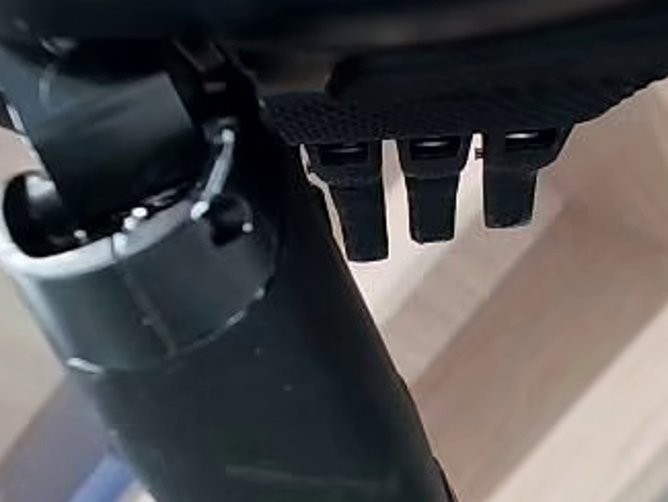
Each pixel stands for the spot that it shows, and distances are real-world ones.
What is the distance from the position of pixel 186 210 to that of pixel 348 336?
0.022m

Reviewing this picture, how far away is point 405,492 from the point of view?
7.3 centimetres

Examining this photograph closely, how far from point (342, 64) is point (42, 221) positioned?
0.033 meters

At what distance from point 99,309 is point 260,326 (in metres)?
0.015

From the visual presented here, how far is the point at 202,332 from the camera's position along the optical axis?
0.197ft

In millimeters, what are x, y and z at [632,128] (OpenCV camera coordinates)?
(233, -95, 490)

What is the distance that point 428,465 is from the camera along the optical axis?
3.04 inches

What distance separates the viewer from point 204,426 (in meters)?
0.065

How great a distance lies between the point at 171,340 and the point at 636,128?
1.651ft

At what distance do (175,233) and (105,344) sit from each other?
0.014 metres

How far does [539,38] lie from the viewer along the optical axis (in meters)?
0.053

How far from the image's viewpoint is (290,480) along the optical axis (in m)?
0.068

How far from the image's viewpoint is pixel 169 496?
70 millimetres

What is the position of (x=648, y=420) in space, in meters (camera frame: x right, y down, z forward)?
(0.317, 0.171, 0.608)

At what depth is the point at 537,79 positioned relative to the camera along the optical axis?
6.1 centimetres

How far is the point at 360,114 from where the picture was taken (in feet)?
0.221

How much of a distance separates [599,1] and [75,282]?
0.050m

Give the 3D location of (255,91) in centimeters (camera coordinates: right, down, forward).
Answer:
(-0.7, -1.5, 6.3)
